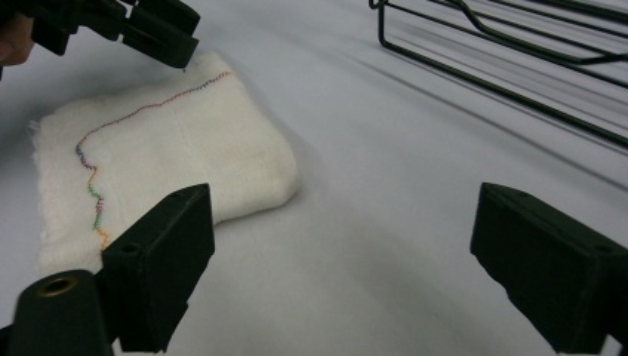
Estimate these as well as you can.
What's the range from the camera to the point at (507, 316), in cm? About 13.3cm.
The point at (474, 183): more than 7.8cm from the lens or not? Yes.
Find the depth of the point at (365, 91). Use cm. About 21.9cm.
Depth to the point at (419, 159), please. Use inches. About 7.2in.
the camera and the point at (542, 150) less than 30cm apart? Yes.
